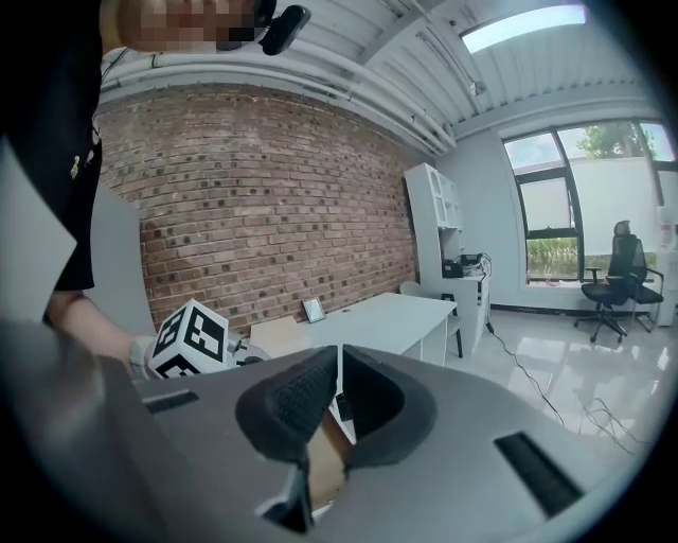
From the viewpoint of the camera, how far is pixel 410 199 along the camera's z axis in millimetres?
1520

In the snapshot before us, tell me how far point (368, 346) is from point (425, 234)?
1.316 meters

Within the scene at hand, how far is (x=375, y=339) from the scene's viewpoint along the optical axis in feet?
2.139

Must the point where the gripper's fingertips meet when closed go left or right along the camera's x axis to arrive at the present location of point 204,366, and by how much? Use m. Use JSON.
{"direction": "left", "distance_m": 0.119}

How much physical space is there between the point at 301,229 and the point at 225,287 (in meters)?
0.554

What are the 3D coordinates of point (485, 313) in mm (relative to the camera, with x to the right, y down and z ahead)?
(1617, 469, 1366)

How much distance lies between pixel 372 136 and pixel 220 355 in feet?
6.426

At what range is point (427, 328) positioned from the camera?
0.657 m

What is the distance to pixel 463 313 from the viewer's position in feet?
4.064

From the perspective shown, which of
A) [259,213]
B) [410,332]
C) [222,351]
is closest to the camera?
[222,351]

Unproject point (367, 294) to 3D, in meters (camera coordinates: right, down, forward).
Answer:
(0.229, 0.190, 1.268)

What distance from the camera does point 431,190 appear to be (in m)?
1.320

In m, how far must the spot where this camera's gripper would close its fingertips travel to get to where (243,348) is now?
0.185

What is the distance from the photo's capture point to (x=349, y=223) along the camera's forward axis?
1171 millimetres

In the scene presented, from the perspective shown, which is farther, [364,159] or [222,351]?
[364,159]

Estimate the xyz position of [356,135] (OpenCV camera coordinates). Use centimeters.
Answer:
(16.8, -126.1, 123.1)

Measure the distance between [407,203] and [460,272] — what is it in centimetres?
90.4

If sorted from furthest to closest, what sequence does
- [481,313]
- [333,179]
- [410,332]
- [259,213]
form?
[481,313] → [333,179] → [259,213] → [410,332]

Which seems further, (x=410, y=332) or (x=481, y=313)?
(x=481, y=313)

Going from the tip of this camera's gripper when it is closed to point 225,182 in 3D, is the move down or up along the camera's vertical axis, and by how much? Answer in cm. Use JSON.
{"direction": "up", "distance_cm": 54.0}

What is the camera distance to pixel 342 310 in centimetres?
108.6

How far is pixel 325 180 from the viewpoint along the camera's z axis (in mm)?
1060

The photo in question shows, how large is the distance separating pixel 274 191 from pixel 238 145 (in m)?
0.381

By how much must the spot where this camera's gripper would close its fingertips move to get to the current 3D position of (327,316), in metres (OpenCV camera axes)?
(-0.061, 0.241, 0.898)

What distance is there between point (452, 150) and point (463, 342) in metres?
2.713

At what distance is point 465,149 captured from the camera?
1.690 meters

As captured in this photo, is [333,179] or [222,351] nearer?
[222,351]
